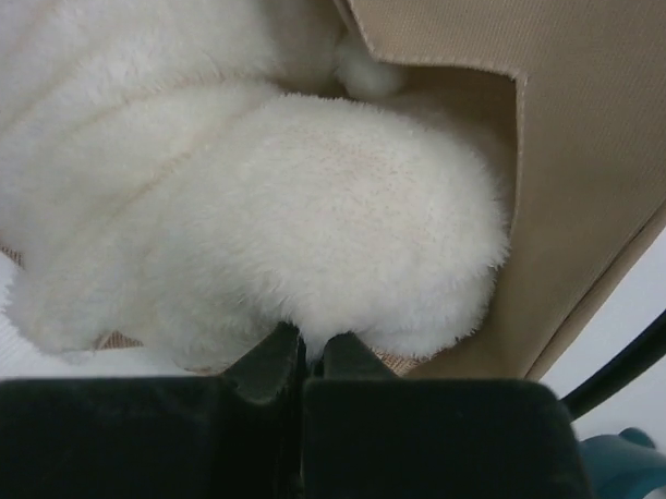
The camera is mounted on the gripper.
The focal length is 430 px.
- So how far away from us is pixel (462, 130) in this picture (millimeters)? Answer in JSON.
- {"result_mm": 135}
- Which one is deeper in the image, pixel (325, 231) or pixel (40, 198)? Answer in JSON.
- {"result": "pixel (40, 198)"}
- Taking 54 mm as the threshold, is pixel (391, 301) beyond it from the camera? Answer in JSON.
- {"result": true}
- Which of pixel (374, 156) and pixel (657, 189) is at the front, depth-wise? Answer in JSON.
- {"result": "pixel (657, 189)"}
